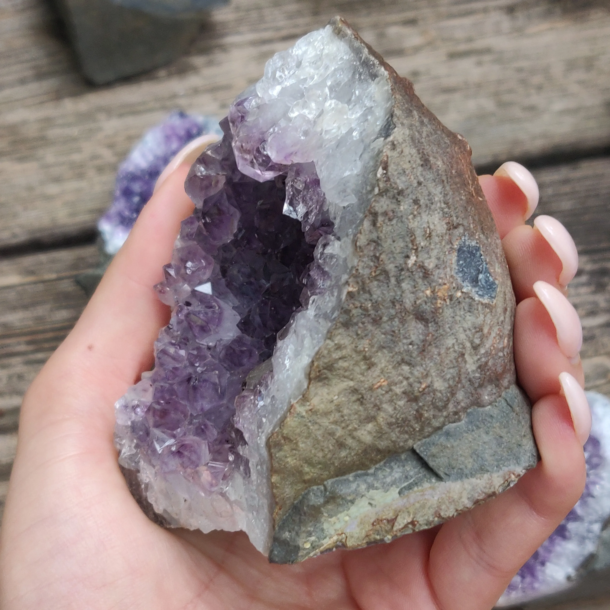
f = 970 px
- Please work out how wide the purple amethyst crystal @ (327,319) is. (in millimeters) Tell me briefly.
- Measured across, the purple amethyst crystal @ (327,319) comes to 70 mm.
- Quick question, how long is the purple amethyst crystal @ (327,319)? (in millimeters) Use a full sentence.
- The longest measurement of the purple amethyst crystal @ (327,319) is around 105 mm.
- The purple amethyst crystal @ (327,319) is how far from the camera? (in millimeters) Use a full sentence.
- From where the picture was taken, the purple amethyst crystal @ (327,319) is about 188 mm away.
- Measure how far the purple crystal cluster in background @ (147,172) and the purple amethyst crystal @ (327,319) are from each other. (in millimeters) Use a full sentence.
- The vector from the purple crystal cluster in background @ (147,172) to the purple amethyst crystal @ (327,319) has a length of 151 mm.
